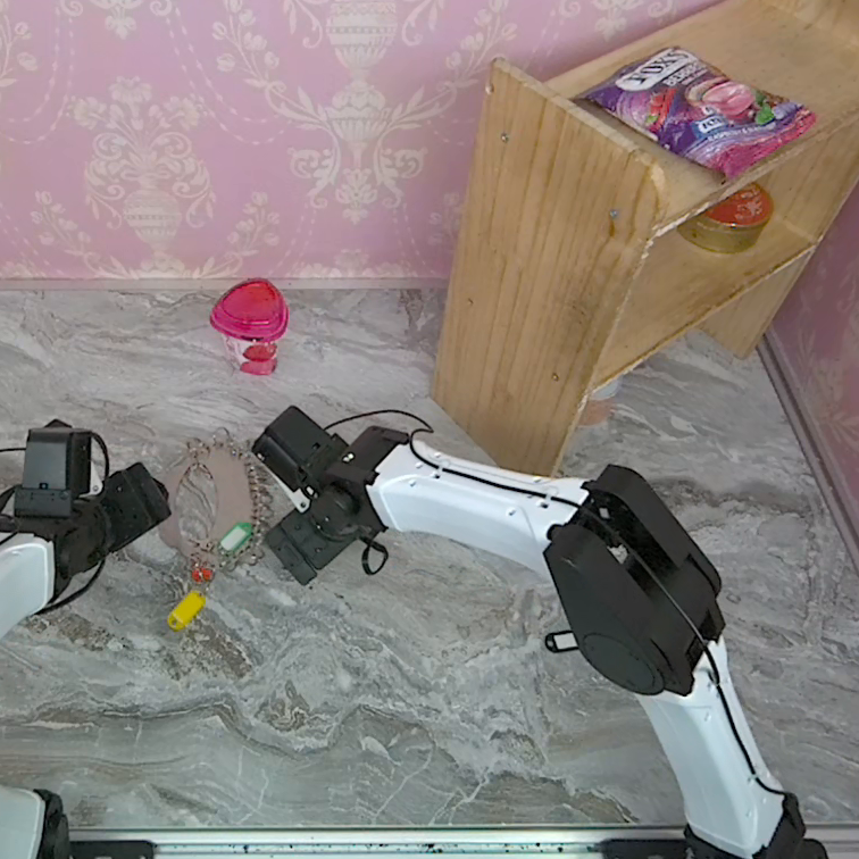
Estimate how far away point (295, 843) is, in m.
0.782
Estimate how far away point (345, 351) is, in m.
1.162
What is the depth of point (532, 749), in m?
0.822
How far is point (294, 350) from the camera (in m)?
1.164
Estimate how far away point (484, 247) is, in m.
0.863
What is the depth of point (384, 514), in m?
0.691
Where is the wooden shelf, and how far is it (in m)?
(580, 258), 0.754 m
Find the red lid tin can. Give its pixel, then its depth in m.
(733, 225), 0.949 m
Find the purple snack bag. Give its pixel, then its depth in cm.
(686, 106), 73.1 cm
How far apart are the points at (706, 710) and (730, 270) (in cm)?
54.8
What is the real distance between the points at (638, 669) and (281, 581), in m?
0.461
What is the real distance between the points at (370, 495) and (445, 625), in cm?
29.3
